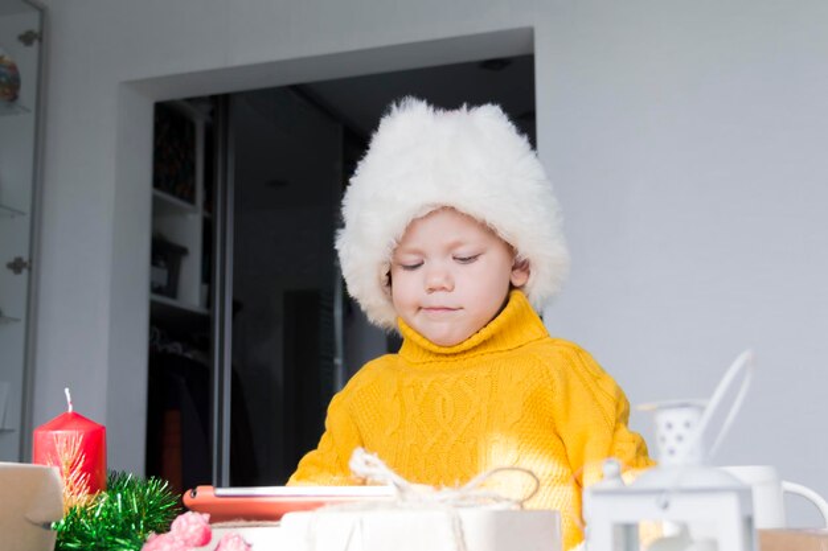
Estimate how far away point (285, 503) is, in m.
0.807
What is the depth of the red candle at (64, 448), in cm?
105.2
